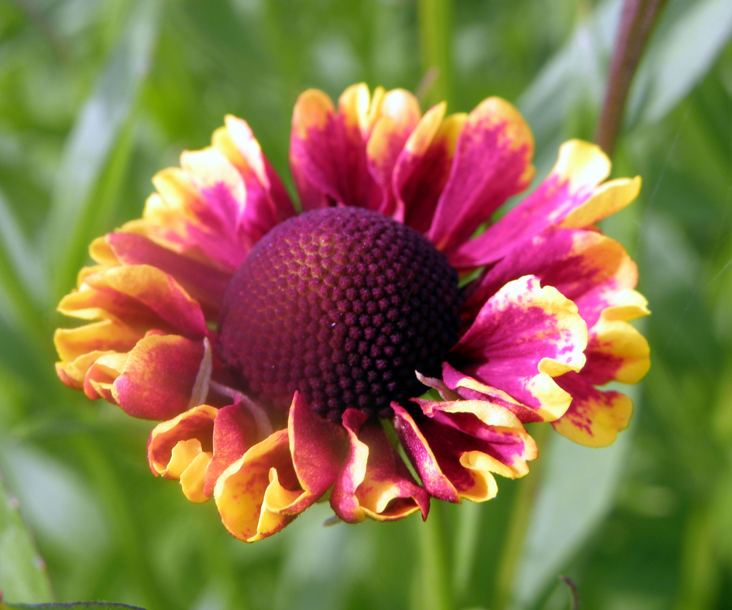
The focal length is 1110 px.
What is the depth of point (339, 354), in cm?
8.5
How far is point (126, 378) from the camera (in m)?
0.078
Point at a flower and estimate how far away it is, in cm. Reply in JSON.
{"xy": [363, 313], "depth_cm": 8.6}
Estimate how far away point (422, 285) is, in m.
0.088
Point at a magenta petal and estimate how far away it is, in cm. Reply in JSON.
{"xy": [554, 204], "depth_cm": 9.2}
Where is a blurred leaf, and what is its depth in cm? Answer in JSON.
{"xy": [566, 510], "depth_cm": 11.9}
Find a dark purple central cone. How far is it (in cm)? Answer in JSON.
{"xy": [340, 313], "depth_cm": 8.5}
